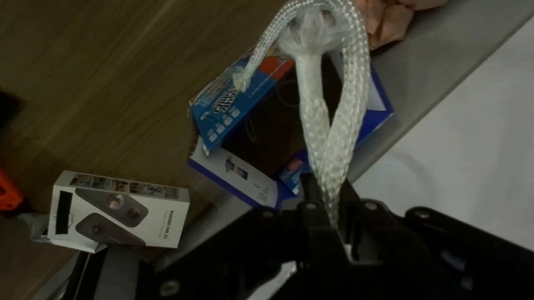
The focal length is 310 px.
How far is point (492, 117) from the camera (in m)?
0.38
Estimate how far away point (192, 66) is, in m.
0.56
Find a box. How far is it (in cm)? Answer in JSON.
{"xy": [108, 211], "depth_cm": 56.9}
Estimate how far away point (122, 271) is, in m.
0.61
